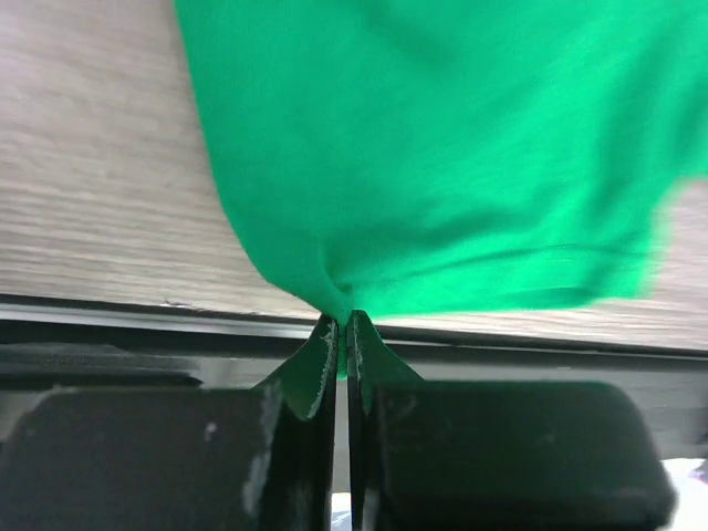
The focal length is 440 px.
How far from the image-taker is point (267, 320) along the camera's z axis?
6.42 inches

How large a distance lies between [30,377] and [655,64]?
9.47 inches

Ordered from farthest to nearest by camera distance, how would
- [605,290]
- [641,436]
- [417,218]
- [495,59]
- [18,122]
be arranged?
[605,290]
[417,218]
[495,59]
[18,122]
[641,436]

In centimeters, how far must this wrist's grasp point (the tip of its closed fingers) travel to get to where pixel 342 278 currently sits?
1.6

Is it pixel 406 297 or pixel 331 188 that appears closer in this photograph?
pixel 331 188

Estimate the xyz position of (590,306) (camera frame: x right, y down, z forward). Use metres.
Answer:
(0.116, 0.019, 0.212)

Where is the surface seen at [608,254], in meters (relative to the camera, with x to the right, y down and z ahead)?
(0.110, -0.006, 0.186)

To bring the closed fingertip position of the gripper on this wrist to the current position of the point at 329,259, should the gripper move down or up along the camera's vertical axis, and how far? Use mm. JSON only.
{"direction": "up", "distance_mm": 21}

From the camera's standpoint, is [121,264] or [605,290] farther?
[605,290]

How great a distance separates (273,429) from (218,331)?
0.132 meters

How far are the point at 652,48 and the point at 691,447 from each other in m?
0.381

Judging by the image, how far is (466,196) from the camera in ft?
0.499

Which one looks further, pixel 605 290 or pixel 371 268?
pixel 605 290

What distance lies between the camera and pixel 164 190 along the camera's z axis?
12.3 cm

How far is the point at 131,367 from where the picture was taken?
0.156m

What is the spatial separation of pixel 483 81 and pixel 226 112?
7.7 centimetres

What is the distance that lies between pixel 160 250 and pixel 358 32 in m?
0.086

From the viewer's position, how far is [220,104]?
0.373 feet

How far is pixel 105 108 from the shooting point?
10.7cm

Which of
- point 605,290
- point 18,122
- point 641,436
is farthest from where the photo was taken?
point 605,290

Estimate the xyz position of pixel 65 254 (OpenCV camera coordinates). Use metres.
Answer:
(-0.085, -0.004, 0.126)

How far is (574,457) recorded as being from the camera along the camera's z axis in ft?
0.103

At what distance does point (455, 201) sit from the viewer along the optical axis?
0.500 ft

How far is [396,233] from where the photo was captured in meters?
0.153

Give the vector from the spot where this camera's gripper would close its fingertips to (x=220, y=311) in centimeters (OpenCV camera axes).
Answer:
(-4.4, -0.3, 0.4)

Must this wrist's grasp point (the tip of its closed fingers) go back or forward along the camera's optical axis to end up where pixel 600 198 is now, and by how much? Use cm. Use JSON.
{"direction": "forward", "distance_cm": 1.9}
